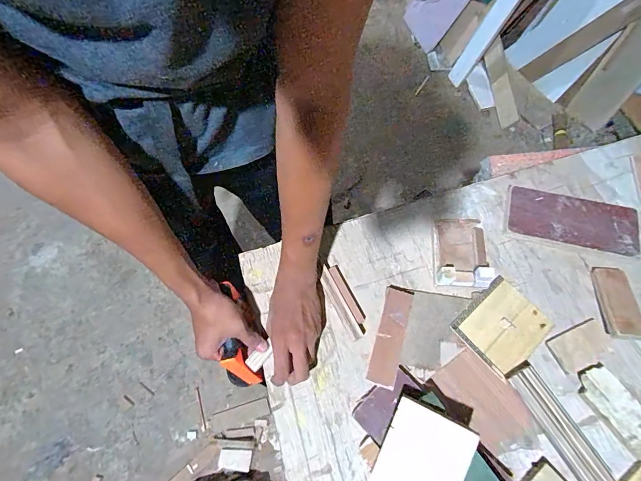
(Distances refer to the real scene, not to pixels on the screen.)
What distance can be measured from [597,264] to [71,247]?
1.623m

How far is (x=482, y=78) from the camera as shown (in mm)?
1658

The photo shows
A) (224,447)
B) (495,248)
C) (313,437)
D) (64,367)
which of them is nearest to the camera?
(313,437)

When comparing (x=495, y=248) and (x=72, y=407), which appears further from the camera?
(x=72, y=407)

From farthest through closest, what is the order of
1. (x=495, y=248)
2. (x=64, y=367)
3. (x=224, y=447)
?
(x=64, y=367)
(x=224, y=447)
(x=495, y=248)

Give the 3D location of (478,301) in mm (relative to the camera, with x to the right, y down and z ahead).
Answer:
(237, 92, 539)

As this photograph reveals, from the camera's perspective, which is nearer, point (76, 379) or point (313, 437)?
point (313, 437)

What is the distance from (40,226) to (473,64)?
200.6cm

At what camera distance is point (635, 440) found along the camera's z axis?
0.453 metres

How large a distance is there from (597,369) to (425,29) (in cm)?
181.5

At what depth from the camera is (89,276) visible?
1341mm

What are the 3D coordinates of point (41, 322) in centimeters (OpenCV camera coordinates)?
(-99.2, 29.4, 127.8)

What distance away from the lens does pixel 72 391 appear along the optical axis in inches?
46.09

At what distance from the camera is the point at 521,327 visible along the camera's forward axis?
525 mm

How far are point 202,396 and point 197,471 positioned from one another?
8.14 inches

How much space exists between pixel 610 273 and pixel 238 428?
1059 mm

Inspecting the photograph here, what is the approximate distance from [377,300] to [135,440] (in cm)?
101.9

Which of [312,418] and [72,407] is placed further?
[72,407]

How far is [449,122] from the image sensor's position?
168.6 centimetres

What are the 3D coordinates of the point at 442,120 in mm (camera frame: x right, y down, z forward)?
(579, -568, 1704)

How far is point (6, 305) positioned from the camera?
131.8cm

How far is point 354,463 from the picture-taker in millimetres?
473

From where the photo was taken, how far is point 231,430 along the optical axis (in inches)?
44.31
